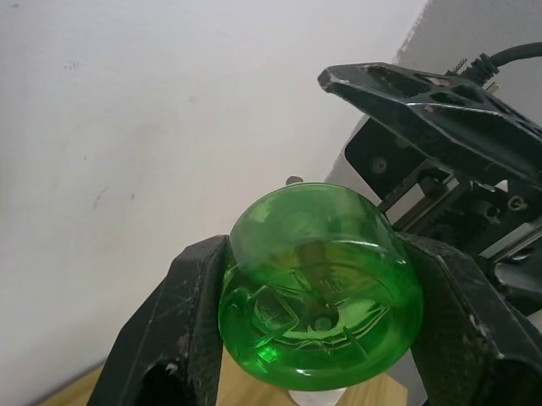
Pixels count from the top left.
1. Before I pick it up, is the green liquid bottle wider than 0.9 inches?
A. Yes
B. No
A
2. Give me the range from the camera to the green liquid bottle.
A. 6.3 inches
B. 3.1 inches
C. 13.0 inches
B
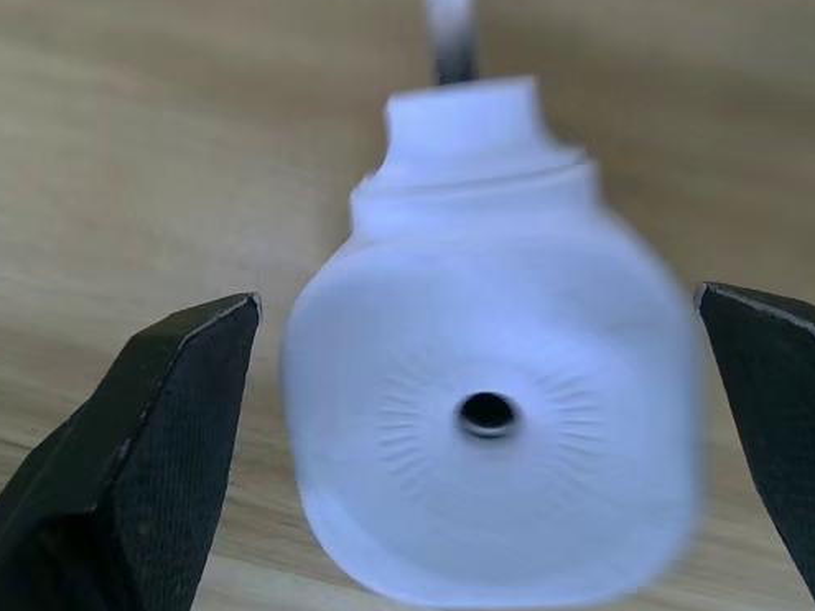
3. Before I pick it up, is the white mosquito repellent heater wider than 1 inch?
A. Yes
B. No
A
4. Give me the range from the camera to the white mosquito repellent heater.
A. 3.4 inches
B. 2.4 inches
C. 4.7 inches
A
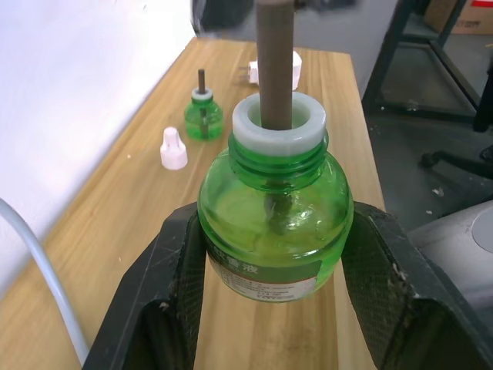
5. Give me the range from the camera to the green bottle.
A. 2.8 inches
B. 4.4 inches
A
